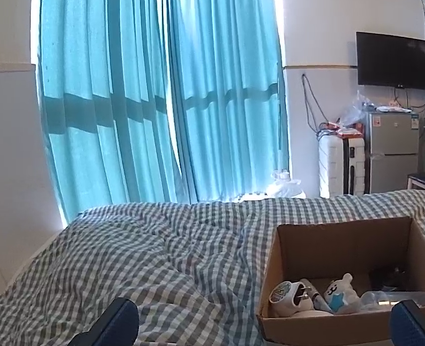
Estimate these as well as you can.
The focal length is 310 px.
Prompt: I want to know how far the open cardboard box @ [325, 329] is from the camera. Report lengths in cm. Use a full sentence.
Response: The distance between the lens and the open cardboard box @ [325, 329] is 27.2 cm.

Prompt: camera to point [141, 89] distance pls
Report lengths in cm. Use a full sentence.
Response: Point [141, 89] lies at roughly 187.2 cm from the camera.

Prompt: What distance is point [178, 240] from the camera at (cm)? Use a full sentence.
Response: From the lens, point [178, 240] is about 67.5 cm away.

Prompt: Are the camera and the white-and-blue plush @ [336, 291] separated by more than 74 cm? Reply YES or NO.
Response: NO.

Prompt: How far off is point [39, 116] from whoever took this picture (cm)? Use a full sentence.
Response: The distance between the lens and point [39, 116] is 88.0 cm.

